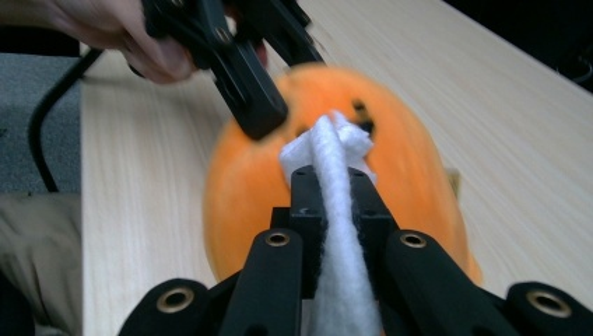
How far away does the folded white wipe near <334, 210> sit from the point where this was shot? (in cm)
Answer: approximately 8.2 centimetres
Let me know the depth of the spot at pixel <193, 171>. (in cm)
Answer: approximately 22.5 centimetres
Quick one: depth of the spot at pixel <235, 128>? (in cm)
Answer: approximately 13.1 centimetres
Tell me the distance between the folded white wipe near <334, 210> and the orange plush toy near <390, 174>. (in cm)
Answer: approximately 4.7 centimetres
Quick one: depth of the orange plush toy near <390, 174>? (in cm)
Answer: approximately 12.0 centimetres
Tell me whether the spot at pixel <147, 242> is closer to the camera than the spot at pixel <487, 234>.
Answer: yes
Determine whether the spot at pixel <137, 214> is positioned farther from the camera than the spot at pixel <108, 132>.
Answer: no
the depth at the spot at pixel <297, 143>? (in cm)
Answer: approximately 11.4 centimetres
